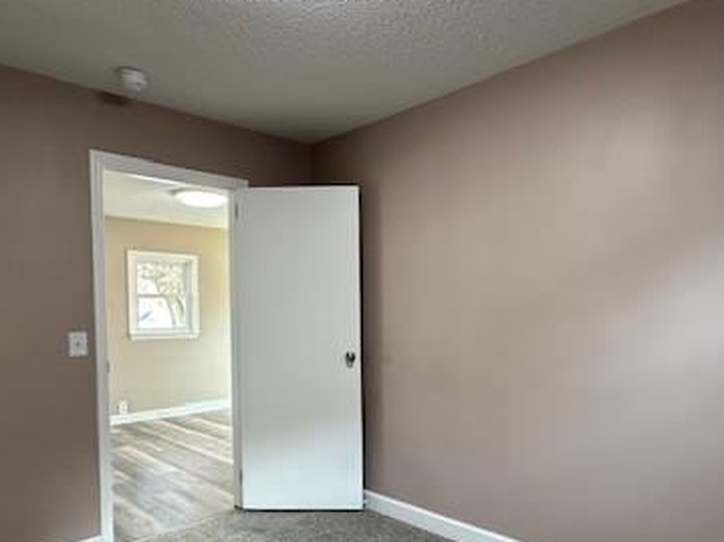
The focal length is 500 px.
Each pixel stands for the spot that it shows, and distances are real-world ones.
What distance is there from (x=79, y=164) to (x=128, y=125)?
0.35 meters

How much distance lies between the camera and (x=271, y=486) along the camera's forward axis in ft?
10.7

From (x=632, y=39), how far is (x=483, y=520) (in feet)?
7.95

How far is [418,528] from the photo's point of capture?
2862mm

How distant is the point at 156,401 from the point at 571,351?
18.3 feet

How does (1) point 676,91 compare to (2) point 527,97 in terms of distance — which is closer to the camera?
(1) point 676,91

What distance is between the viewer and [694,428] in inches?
71.9

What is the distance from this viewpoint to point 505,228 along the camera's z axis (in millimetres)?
2568

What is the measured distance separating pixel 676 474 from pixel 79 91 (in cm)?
342

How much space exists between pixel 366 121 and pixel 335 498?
8.08ft

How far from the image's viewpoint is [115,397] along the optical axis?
614cm

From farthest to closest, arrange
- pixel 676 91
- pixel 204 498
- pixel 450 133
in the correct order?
pixel 204 498 > pixel 450 133 > pixel 676 91

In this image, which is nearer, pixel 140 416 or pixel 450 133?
pixel 450 133

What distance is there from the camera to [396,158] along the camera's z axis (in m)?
3.23

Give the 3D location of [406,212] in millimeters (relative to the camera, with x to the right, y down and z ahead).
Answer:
(293, -337, 3129)

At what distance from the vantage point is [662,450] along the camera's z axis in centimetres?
191

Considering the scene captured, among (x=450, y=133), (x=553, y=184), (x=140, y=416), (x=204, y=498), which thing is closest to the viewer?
(x=553, y=184)

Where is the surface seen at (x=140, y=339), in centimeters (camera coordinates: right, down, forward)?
(-263, 88, 634)

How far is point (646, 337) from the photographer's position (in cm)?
200

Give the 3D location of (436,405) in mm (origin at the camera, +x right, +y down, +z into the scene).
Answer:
(454, 810, 2877)

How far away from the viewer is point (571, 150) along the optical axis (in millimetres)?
2316

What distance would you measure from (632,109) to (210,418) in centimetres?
583

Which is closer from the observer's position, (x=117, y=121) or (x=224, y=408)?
(x=117, y=121)
